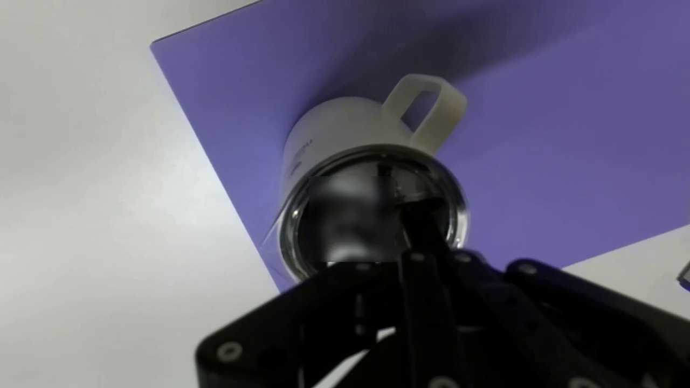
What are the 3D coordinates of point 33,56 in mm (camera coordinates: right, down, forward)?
(-173, -76, 217)

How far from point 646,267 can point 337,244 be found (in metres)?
0.311

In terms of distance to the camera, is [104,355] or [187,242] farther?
[104,355]

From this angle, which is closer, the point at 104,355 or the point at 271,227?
the point at 271,227

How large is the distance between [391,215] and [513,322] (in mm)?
97

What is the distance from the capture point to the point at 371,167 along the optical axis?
174 millimetres

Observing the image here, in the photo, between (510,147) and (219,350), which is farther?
(510,147)

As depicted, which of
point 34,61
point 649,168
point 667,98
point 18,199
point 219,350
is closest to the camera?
point 219,350

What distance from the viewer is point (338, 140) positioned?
7.18 inches

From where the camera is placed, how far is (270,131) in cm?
25.1

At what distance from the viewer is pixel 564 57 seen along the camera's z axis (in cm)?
25.5

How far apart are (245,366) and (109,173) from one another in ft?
0.715

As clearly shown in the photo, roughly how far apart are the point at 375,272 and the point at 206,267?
20.5 cm

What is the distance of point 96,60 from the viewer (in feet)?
0.729

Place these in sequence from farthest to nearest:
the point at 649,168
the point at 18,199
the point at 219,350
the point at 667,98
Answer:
the point at 649,168 > the point at 667,98 > the point at 18,199 > the point at 219,350

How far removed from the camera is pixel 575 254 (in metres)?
0.327

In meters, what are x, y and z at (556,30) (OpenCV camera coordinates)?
(0.130, -0.103, 0.247)

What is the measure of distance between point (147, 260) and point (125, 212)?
0.129 feet

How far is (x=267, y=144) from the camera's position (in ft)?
0.834

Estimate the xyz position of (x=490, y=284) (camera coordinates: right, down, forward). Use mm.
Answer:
(38, 24, 105)

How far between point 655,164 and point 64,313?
454mm

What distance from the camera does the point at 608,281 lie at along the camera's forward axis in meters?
0.346

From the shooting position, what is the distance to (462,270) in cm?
12.0
